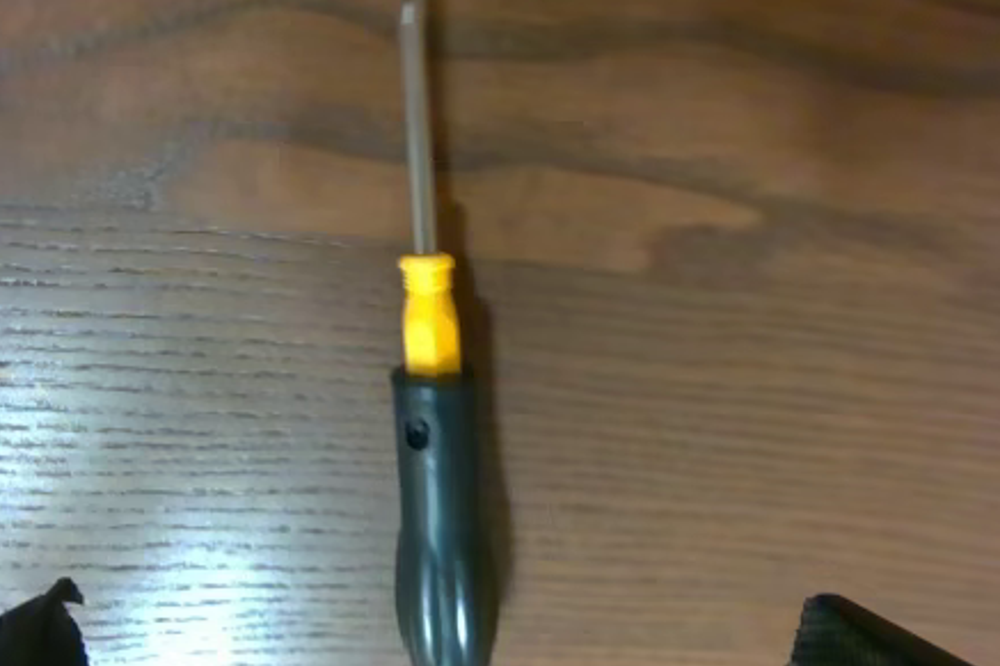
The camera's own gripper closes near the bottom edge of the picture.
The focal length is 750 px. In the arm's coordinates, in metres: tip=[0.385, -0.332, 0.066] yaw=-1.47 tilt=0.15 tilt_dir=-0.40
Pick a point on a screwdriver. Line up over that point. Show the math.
Screwdriver: at (445, 582)
Where the gripper would land: (410, 469)
Offset right in the image: about 0.007 m
Offset up in the image: about -0.027 m
Image right, in the arm's axes = (cos(yaw), sin(yaw)) = (cos(-1.47), sin(-1.47)) = (0.101, -0.995)
Image up, in the arm's axes = (-sin(yaw), cos(yaw)) = (0.995, 0.101)
Move = offset right * image right + offset up * image up = 0.007 * (0.101, -0.995) + (-0.027) * (0.995, 0.101) = (-0.026, -0.010) m
Goal = tip + move = (0.385, -0.332) + (-0.026, -0.010) = (0.359, -0.342) m
Length of the move = sqrt((-0.026)^2 + (-0.010)^2) = 0.028 m
Lined up before moving (within 0.02 m)? 0.028 >= 0.02, so no
